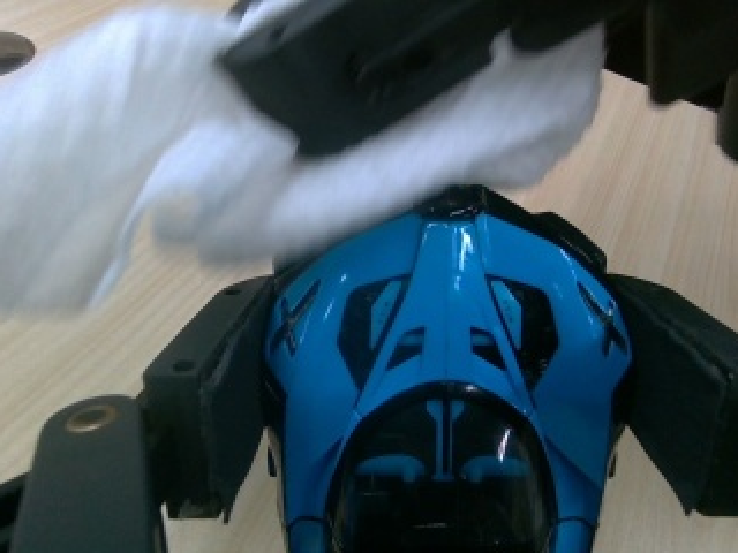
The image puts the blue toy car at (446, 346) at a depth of 0.074 m.
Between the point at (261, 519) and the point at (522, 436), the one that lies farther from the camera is the point at (261, 519).
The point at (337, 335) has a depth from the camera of 0.077 m.
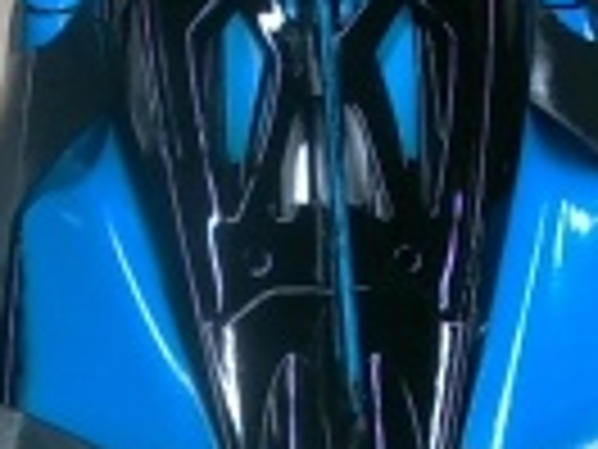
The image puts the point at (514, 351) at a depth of 0.081 m.
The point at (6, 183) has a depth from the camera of 0.078 m.
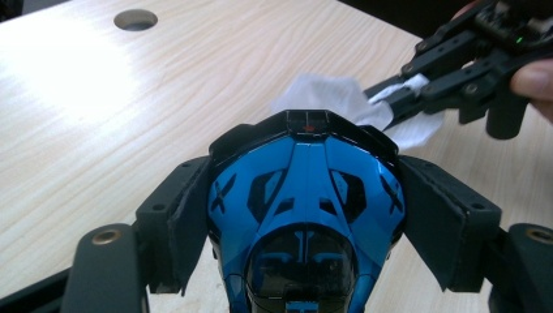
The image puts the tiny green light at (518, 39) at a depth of 0.158 m.
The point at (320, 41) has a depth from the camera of 0.366 m.
